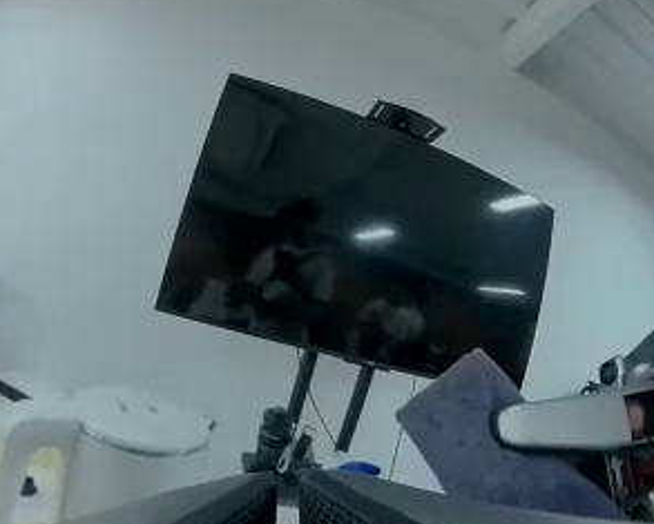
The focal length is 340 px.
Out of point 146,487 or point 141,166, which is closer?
point 146,487

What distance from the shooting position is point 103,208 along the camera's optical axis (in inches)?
45.24

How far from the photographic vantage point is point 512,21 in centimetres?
162.4

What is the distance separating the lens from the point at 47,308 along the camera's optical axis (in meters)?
1.05

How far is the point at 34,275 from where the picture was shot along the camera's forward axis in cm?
104.5

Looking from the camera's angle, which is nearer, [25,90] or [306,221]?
[306,221]

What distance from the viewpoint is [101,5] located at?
1.23 m

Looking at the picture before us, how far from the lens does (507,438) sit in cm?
15.9

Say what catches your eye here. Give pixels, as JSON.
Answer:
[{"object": "kettle", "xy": [54, 469]}]

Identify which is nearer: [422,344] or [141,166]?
[422,344]

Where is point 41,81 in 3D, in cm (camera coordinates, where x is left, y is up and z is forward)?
(126.0, 88.0, 112.3)

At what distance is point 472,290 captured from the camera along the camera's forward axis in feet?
3.39

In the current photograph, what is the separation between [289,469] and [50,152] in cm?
152.7

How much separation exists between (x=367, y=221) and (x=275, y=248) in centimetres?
26.9

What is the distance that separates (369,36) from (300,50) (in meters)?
0.37

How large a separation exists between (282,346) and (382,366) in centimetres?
48.0

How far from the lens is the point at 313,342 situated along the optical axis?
2.886 ft

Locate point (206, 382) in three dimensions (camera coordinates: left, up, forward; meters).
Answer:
(0.461, -0.468, 1.188)
